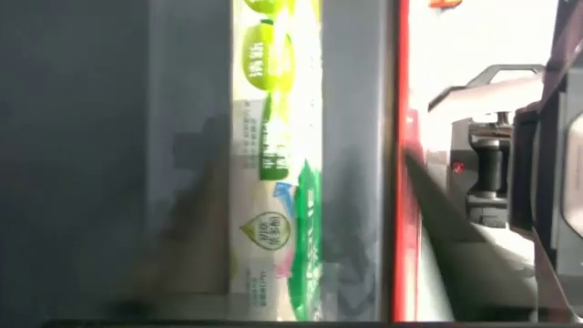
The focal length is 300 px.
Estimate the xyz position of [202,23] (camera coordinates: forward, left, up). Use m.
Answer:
(0.190, 0.056, 0.093)

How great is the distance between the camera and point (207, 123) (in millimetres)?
189

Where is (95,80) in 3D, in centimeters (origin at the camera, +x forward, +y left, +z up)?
(20.1, 13.2, 5.9)

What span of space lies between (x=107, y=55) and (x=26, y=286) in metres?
0.170

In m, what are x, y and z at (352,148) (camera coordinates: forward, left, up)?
(0.170, -0.036, 0.011)

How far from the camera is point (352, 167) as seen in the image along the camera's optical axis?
17.0 centimetres

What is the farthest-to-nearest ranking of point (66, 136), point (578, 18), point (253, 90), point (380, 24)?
point (578, 18) > point (66, 136) > point (380, 24) > point (253, 90)

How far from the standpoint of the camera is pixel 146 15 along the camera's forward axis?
197 mm

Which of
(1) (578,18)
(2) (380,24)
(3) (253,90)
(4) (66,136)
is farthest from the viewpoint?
(1) (578,18)

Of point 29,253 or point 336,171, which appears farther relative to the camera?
point 29,253

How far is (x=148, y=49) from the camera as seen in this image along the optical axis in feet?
0.644

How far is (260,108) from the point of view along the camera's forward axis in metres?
0.122

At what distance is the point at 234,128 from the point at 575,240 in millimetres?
350

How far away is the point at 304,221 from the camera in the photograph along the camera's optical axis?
12.4 cm

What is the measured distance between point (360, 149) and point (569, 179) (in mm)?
255

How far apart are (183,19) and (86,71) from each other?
7.6cm

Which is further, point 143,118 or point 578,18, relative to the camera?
point 578,18

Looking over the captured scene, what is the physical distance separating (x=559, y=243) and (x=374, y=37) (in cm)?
28.6

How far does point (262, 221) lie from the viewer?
0.121 m

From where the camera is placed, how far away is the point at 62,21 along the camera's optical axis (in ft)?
0.674

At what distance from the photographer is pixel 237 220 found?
125mm

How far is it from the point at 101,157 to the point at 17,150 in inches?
2.53
